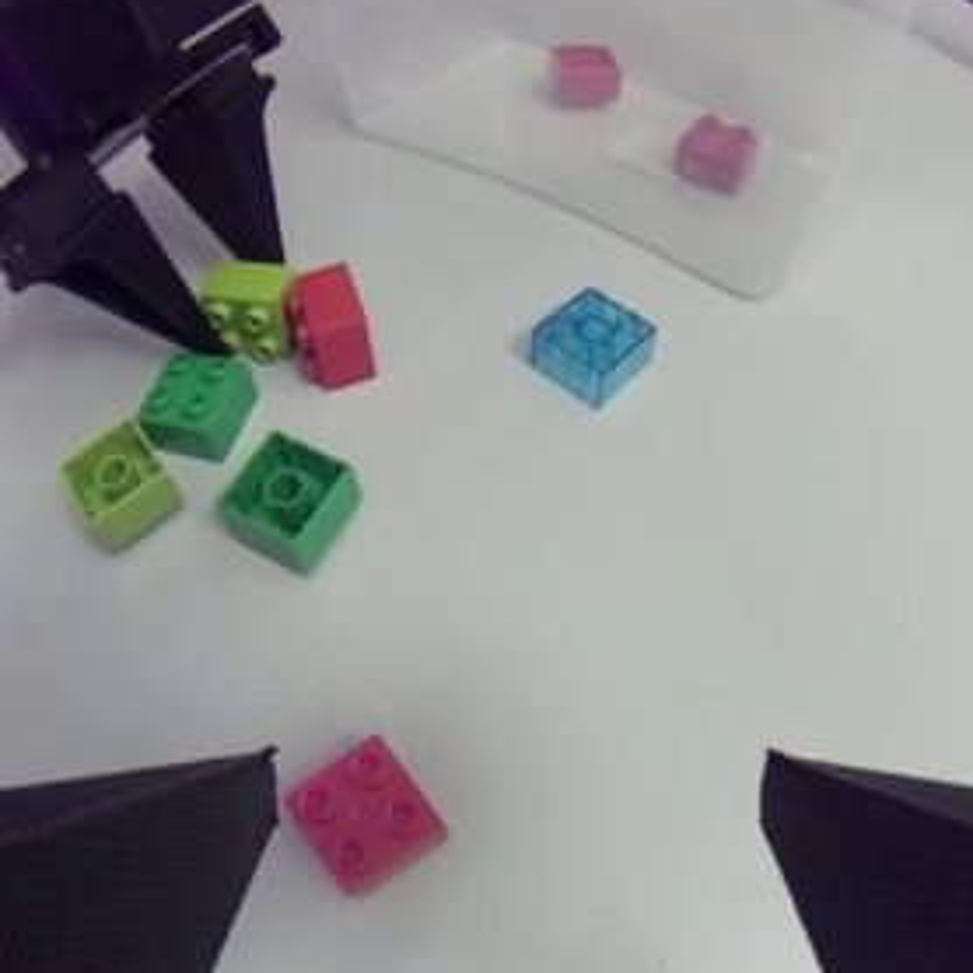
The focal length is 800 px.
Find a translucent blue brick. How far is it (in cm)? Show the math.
Position in the image: (596, 334)
Opposite edges: (552, 318), (635, 375)
Size in pixels = sqrt((635 - 552)^2 + (375 - 318)^2) = 101 px
Real size: about 3.5 cm
Distance from the camera = focal length * real size / size in pixels = 800 * 3.5 / 101 = 27.7 cm
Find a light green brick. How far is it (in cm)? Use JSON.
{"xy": [120, 484], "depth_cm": 23.3}
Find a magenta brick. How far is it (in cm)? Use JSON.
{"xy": [362, 813], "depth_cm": 19.3}
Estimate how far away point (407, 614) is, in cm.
23.9
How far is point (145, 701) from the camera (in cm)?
22.2
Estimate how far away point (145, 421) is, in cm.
24.9
